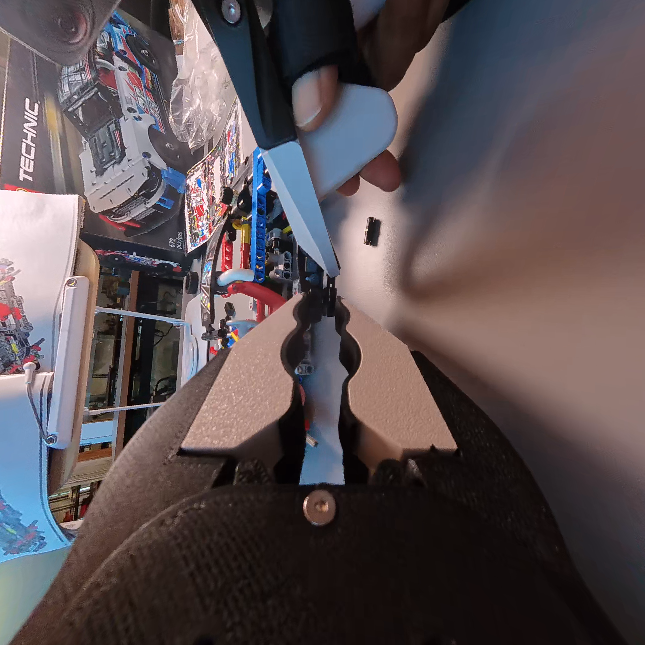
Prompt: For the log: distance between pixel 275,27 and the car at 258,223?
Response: Around 11.4 cm

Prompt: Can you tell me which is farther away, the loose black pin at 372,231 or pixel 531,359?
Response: The loose black pin at 372,231

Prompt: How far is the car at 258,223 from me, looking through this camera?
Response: Around 19.6 cm

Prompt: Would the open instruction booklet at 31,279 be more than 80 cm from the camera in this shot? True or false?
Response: False

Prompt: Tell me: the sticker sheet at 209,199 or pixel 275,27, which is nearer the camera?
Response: Pixel 275,27

